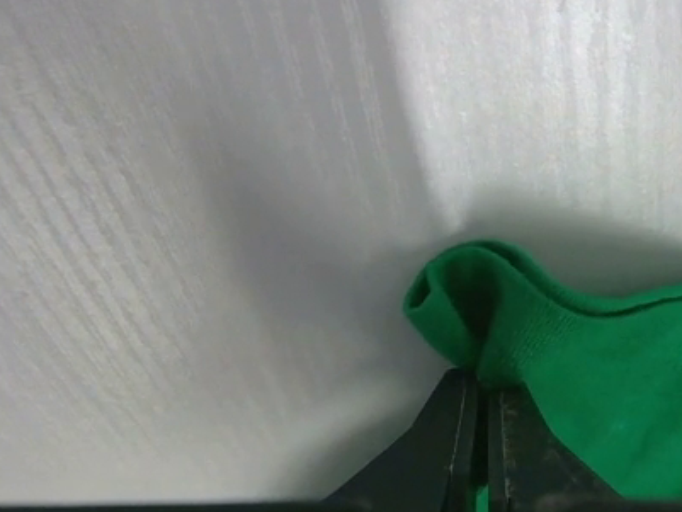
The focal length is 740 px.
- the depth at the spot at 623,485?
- 6.8 inches
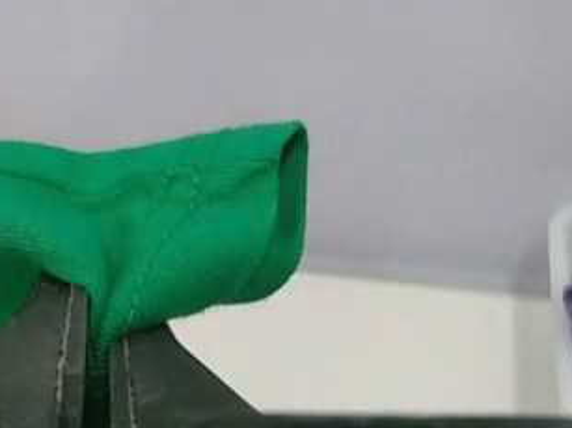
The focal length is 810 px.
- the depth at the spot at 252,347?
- 31.8 inches
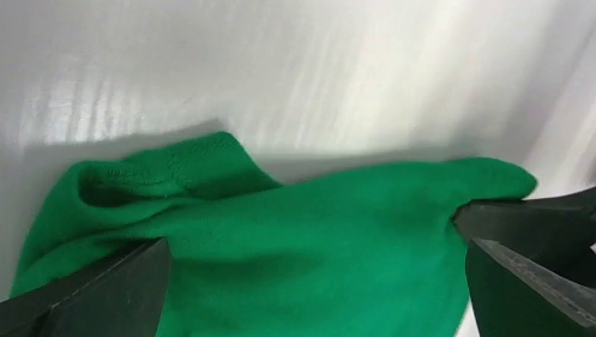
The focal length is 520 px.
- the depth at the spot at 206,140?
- 5.7 inches
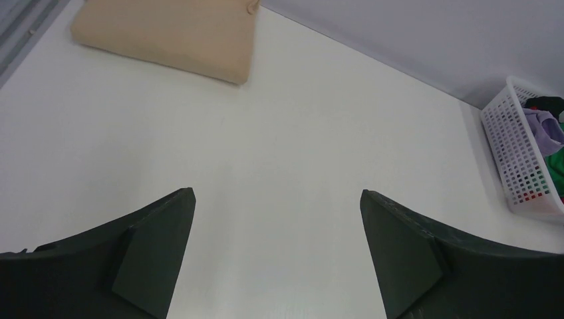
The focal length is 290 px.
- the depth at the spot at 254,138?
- 17.4 inches
